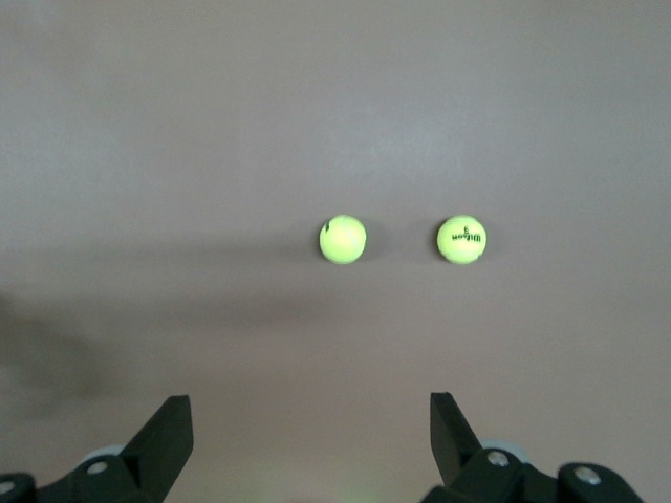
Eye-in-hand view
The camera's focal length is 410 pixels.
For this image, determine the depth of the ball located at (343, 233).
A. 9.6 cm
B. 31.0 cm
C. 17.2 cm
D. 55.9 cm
D

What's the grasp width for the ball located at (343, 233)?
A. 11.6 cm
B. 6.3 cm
B

